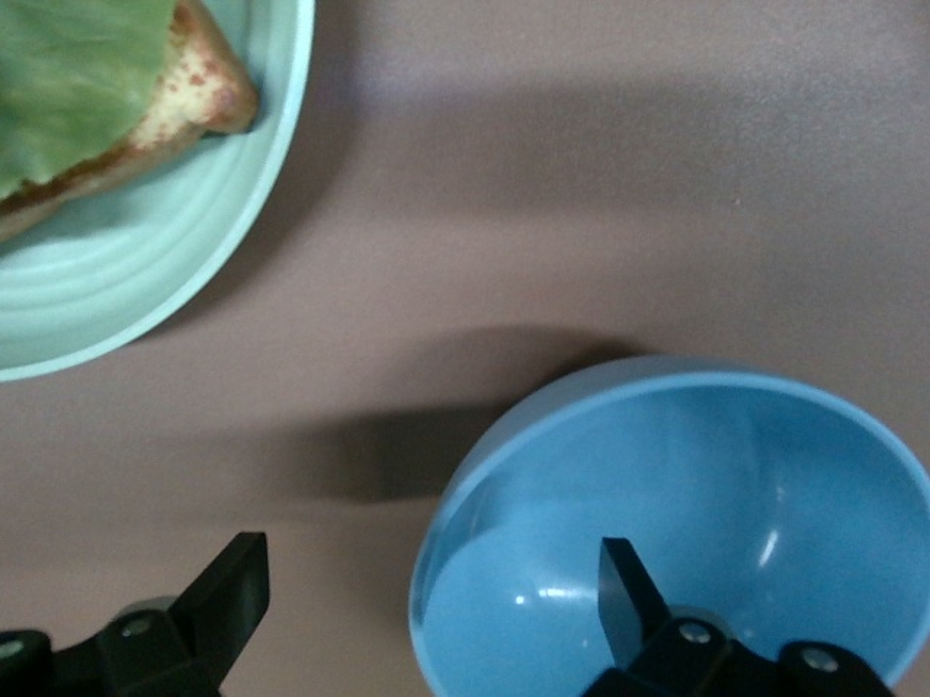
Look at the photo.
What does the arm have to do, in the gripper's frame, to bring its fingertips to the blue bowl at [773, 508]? 10.7 centimetres right; 1.2 centimetres up; 1.5 centimetres forward
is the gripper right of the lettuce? yep
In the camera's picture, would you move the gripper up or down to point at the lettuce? up
